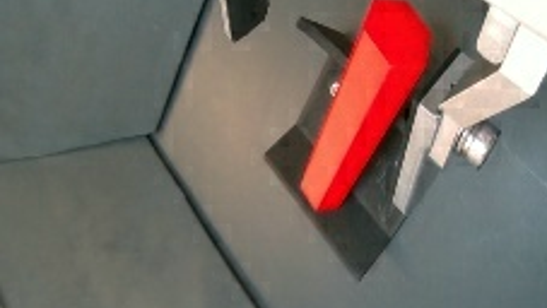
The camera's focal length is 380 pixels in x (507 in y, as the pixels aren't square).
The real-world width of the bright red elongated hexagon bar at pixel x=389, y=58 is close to 1.5 in.
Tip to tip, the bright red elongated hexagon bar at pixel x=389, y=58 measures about 5.7 in.
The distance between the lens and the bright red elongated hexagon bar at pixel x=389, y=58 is 7.6 in.
